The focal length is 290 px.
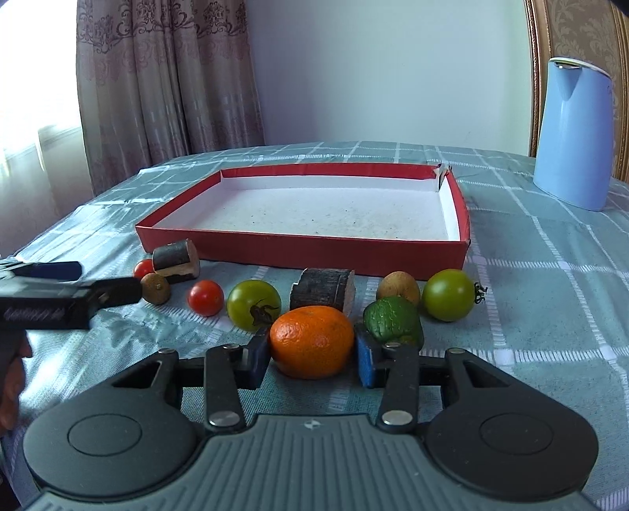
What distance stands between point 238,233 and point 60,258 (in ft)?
1.064

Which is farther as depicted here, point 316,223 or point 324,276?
point 316,223

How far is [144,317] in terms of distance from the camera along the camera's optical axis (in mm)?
203

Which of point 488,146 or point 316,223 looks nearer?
point 316,223

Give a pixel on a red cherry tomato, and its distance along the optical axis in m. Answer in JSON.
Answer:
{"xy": [205, 298], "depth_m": 0.195}

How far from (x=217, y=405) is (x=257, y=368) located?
0.036 m

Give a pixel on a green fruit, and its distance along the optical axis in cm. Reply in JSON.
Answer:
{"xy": [393, 318], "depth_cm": 15.0}

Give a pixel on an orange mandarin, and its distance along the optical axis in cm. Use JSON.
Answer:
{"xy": [313, 342], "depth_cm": 11.8}

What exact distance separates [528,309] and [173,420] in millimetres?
218

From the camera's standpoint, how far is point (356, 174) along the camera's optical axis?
0.368 m

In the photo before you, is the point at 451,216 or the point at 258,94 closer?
the point at 451,216

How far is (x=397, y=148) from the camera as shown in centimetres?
57.9

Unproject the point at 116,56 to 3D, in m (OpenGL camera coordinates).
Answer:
(-0.710, 0.753, -0.697)

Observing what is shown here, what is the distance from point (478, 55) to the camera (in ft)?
2.357

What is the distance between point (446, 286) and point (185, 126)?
3.964 ft

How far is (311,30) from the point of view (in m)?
0.980

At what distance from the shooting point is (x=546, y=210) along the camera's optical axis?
29.2 centimetres

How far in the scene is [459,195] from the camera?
0.255 meters

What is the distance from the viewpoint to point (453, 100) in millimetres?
869

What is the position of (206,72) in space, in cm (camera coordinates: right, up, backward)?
(-46.9, 85.9, -106.8)

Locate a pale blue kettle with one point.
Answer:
(570, 134)

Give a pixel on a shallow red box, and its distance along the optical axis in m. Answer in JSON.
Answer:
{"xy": [315, 252], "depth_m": 0.223}
